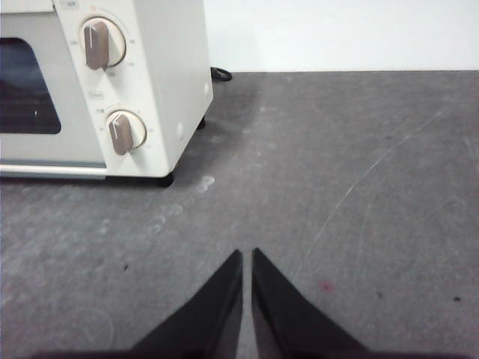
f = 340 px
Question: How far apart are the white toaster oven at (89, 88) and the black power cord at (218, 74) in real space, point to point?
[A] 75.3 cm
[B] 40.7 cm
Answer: B

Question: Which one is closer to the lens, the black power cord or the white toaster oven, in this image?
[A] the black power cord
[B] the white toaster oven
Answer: B

